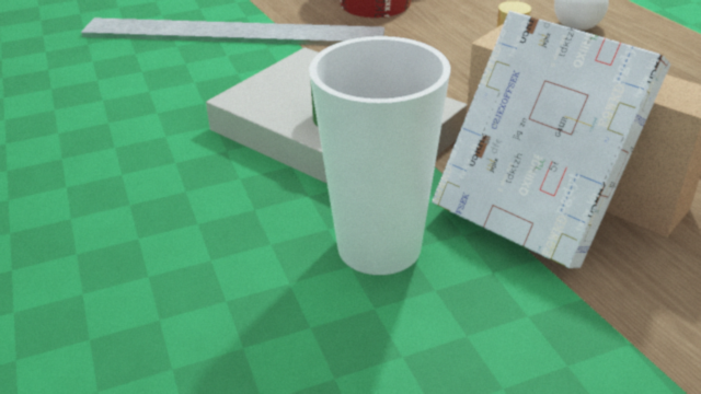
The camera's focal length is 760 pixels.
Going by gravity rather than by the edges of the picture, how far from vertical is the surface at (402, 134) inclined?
5 degrees
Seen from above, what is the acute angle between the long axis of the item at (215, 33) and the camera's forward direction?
82 degrees
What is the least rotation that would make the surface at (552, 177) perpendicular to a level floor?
35 degrees
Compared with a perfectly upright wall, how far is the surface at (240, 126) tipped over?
0 degrees
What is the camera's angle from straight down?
53 degrees
